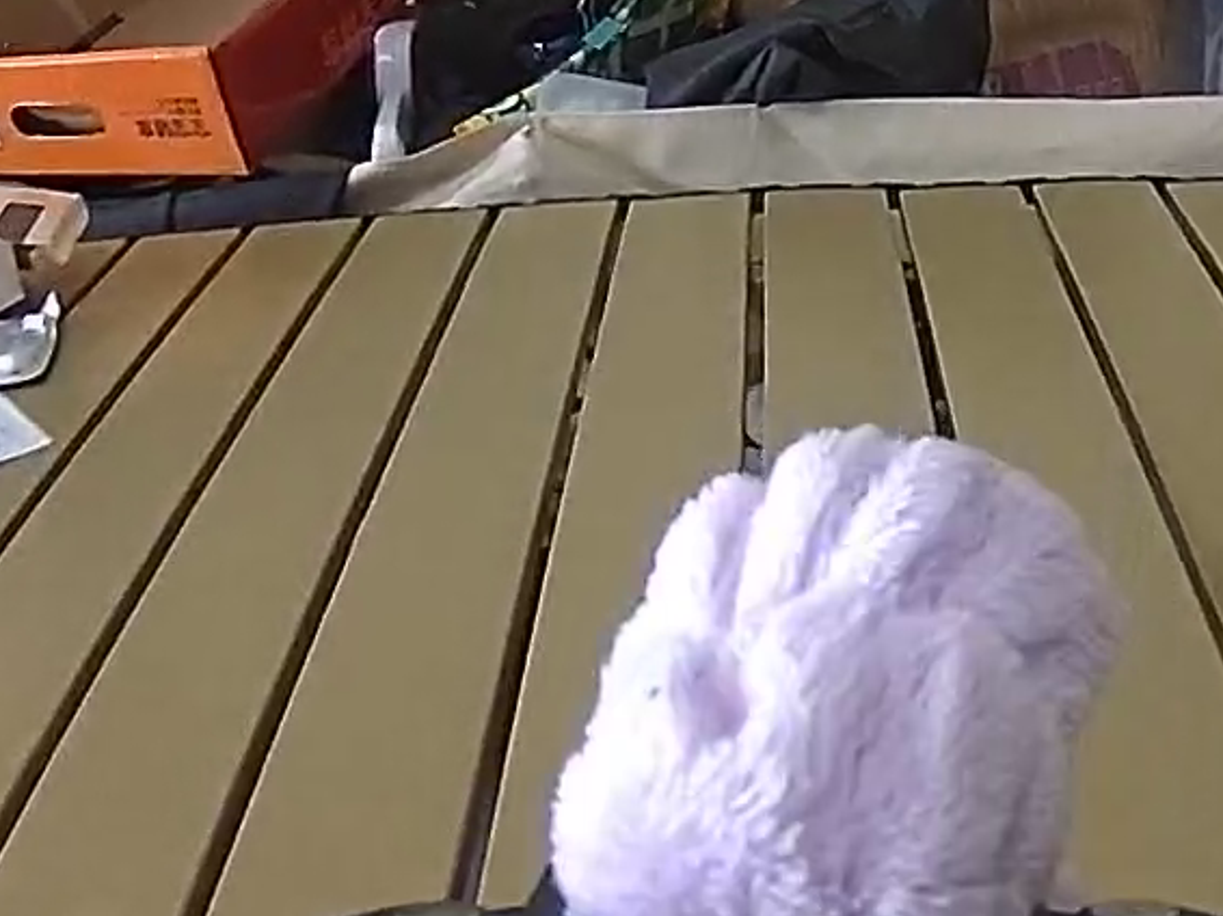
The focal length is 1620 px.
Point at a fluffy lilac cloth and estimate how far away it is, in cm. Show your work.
Location: (804, 834)
Opposite edges: (556, 876), (1060, 864)
Size in the image = √((1060 - 556)² + (876 - 864)²) = 504 px
Physical size ≈ 3.6 cm
Depth = focal length × physical size / size in the image = 1620 × 3.6 / 504 = 11.6 cm
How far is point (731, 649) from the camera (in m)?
0.12
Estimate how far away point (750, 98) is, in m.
0.75
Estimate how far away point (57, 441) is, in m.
0.54
